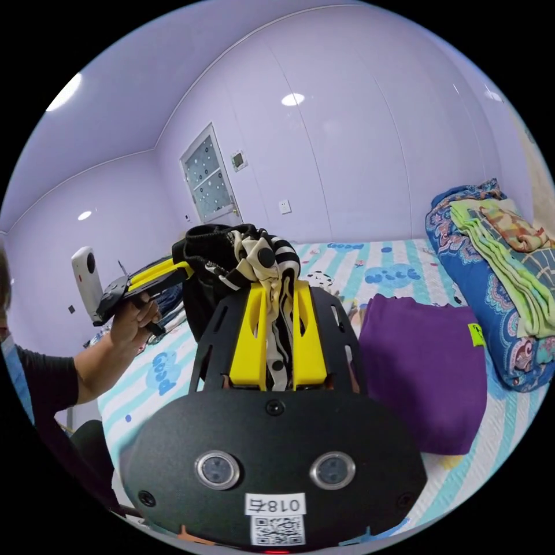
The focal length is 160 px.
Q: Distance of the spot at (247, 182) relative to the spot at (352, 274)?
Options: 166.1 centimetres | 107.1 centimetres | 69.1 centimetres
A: 107.1 centimetres
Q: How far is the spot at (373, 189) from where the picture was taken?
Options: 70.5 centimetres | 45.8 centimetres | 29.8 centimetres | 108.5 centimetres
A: 70.5 centimetres
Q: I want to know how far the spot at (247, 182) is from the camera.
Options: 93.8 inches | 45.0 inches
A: 45.0 inches
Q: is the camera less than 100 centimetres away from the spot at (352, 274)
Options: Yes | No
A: Yes
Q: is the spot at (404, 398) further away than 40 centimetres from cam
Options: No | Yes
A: No
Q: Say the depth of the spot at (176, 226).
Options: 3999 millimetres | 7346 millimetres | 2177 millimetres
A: 2177 millimetres
